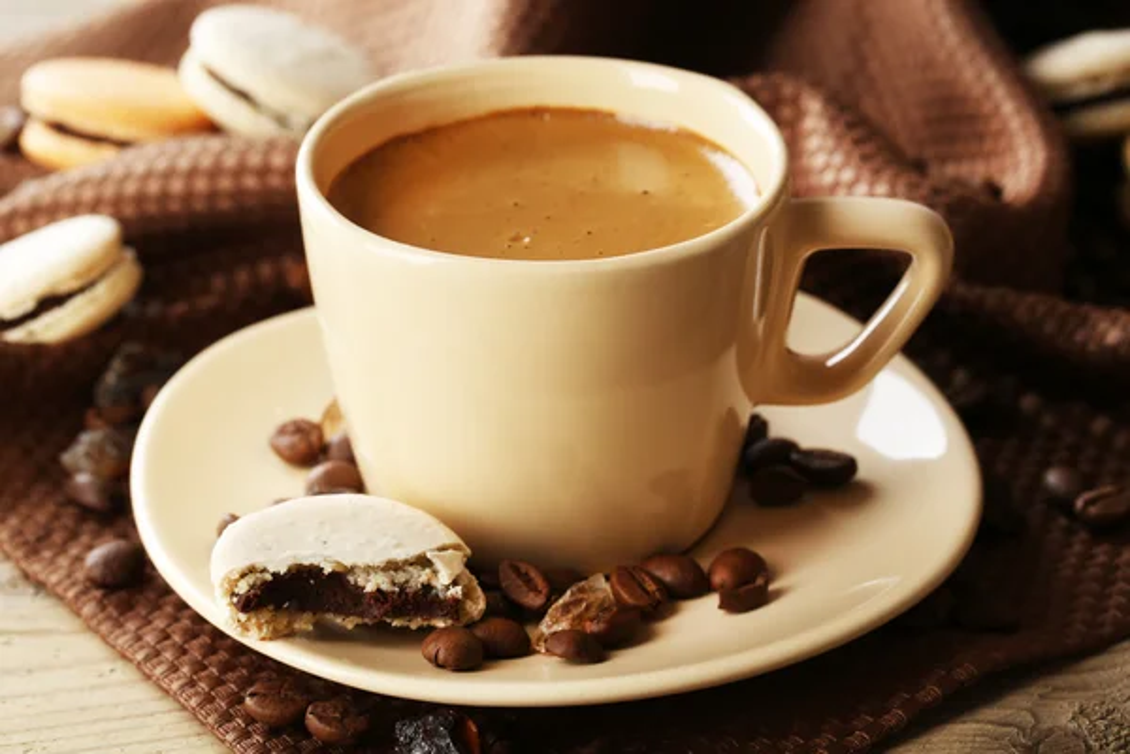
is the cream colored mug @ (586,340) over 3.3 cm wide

Yes

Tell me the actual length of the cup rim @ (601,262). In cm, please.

7.8 cm

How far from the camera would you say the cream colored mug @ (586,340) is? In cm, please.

32.0 cm

